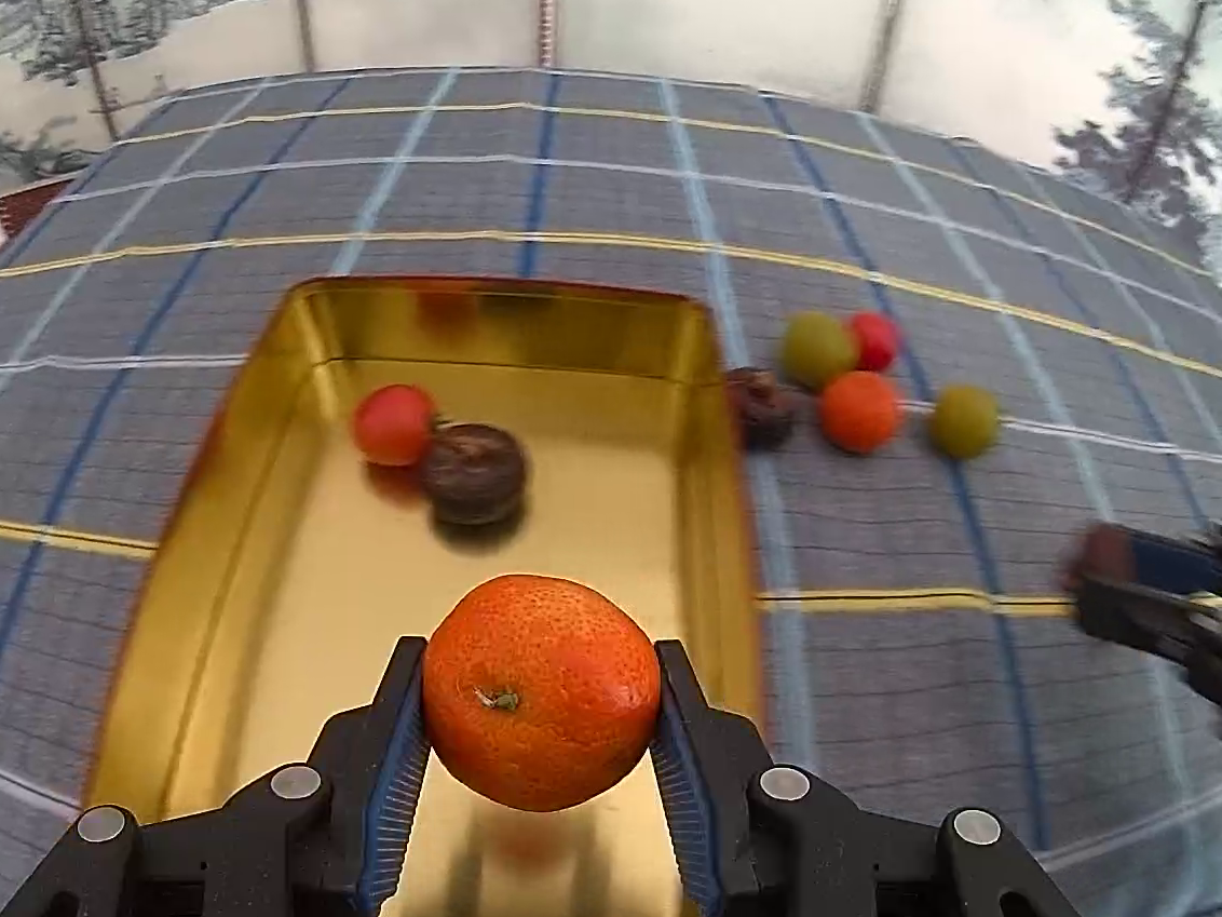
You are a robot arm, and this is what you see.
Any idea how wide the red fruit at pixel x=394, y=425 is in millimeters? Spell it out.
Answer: thirty millimetres
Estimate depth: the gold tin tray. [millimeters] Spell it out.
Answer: one hundred eighty-eight millimetres
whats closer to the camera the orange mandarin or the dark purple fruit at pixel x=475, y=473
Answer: the orange mandarin
